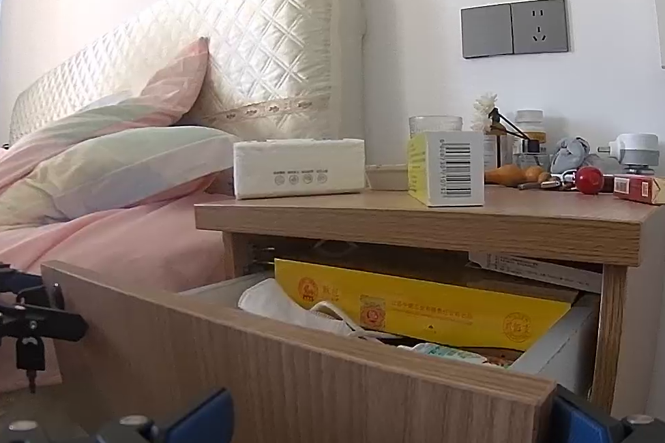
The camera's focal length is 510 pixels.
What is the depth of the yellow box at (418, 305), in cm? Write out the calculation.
Physical size ≈ 4.7 cm
Opposite edges: (414, 337), (422, 281)
Apparent size = √((422 - 414)² + (337 - 281)²) = 57 px
Distance from the camera = focal length · physical size / apparent size = 510 · 4.7 / 57 = 42.1 cm
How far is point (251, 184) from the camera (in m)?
0.49
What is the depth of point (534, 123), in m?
0.68
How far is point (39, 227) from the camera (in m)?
0.51
